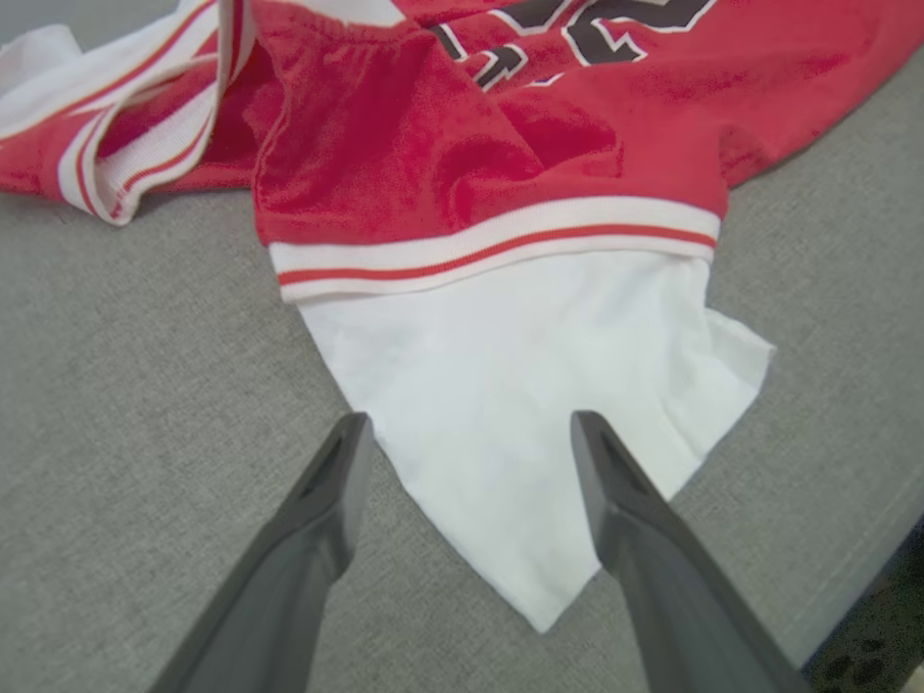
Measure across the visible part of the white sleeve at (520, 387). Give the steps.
Real span: about 11.9 cm
Edges: (402, 483), (683, 257)
Apparent span = sqrt((683 - 402)^2 + (483 - 257)^2) = 361 px
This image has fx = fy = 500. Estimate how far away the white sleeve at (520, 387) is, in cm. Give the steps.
Depth = focal length * real span / apparent span = 500 * 11.9 / 361 = 16.5 cm
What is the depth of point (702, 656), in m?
0.06
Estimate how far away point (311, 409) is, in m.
0.16
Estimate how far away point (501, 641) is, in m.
0.14
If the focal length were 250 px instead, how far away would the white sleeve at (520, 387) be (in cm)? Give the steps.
Depth = focal length * real span / apparent span = 250 * 11.9 / 361 = 8.2 cm
